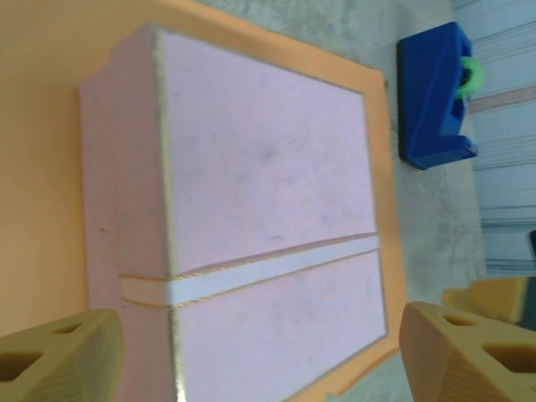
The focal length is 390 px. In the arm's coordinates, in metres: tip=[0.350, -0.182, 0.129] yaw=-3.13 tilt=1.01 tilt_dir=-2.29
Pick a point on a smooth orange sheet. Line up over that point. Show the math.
Smooth orange sheet: pixel (35, 17)
Going straight down, the gripper lands at: (146, 306)
Gap right in the picture ≈ -0.032 m
Gap up in the picture ≈ 0.121 m
Picture right, in the arm's axes = (cos(yaw), sin(yaw)) = (cos(-3.13), sin(-3.13)) = (-1.000, -0.012)
Picture up, in the arm's axes = (-sin(yaw), cos(yaw)) = (0.012, -1.000)
Move = gap right × picture right + gap up × picture up = -0.032 × (-1.000, -0.012) + 0.121 × (0.012, -1.000) = (0.033, -0.121) m
New position = tip + move = (0.350, -0.182) + (0.033, -0.121) = (0.383, -0.303) m
Length of the move = √(0.033² + (-0.121)²) = 0.125 m
Lined up before the move (within 0.02 m)? 0.125 ≥ 0.02, so no
